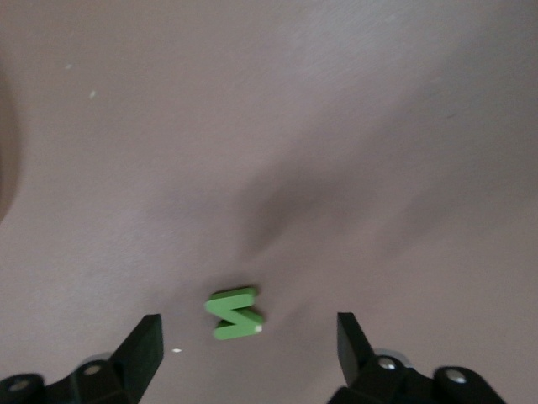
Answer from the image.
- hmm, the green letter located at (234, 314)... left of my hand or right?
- left
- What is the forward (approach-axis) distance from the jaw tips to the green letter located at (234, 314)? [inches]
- ~1.9 in
